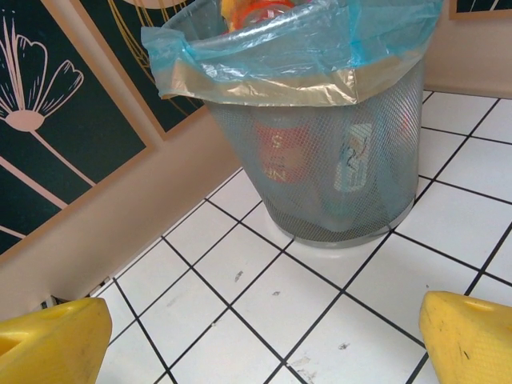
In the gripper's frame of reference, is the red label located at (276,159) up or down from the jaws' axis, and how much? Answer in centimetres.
For the arm to point straight at the red label located at (276,159), its up/down shift in gripper coordinates is 3.5 cm down.
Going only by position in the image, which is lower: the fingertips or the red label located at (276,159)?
In the image, the fingertips appear lower than the red label located at (276,159).
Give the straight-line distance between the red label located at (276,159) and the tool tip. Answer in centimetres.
The Euclidean distance from the gripper fingertips to the red label located at (276,159) is 23.1 cm.
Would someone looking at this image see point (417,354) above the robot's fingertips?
No.
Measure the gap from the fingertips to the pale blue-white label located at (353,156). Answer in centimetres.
The separation between the fingertips and the pale blue-white label located at (353,156) measures 23.6 cm.
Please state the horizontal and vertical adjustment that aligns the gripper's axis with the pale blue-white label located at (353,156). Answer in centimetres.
Aligning the claw with the pale blue-white label located at (353,156) in gripper coordinates takes 8.9 cm right and 2.8 cm down.
